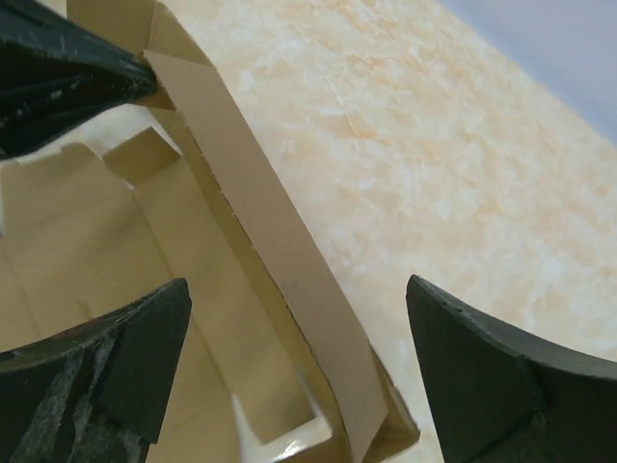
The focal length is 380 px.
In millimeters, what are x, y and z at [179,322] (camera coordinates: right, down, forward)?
(-47, 32, 136)

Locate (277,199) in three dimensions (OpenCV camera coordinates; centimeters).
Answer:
(-1.6, -1.9, 20.0)

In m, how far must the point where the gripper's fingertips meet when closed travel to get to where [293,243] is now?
0.046

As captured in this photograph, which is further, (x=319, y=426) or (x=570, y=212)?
(x=570, y=212)

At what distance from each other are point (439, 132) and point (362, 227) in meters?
0.151

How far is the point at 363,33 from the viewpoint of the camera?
0.427 metres

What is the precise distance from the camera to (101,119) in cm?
31.2

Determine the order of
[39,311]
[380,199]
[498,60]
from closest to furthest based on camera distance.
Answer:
[39,311] → [380,199] → [498,60]

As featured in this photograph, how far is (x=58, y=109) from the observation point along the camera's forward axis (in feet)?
0.582

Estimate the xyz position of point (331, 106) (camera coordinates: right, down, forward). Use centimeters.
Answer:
(2.3, -12.8, 37.8)

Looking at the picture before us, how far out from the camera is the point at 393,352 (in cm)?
30.6

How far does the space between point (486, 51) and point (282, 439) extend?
19.39 inches

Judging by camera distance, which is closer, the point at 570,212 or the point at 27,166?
the point at 27,166

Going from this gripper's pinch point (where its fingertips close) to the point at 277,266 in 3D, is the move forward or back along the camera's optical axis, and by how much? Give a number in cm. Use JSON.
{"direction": "forward", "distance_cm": 2.5}

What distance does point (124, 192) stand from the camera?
0.974ft

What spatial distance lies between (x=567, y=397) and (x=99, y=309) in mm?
279

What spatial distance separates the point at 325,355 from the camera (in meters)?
0.170

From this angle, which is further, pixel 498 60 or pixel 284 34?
pixel 498 60

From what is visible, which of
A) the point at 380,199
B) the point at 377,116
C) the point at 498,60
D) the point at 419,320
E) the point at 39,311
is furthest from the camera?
the point at 498,60

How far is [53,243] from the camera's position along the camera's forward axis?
27.1cm

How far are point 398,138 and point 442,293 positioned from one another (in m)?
0.290

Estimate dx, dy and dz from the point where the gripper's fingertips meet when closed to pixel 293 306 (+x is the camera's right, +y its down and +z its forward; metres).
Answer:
(-0.003, 0.012, 0.021)

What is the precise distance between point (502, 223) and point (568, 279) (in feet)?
0.284

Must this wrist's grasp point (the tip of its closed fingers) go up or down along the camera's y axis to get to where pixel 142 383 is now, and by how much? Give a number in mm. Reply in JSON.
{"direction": "down", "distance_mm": 21}

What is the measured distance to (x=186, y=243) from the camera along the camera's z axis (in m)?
0.293

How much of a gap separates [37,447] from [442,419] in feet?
0.334

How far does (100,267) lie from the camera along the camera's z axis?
27.3 centimetres
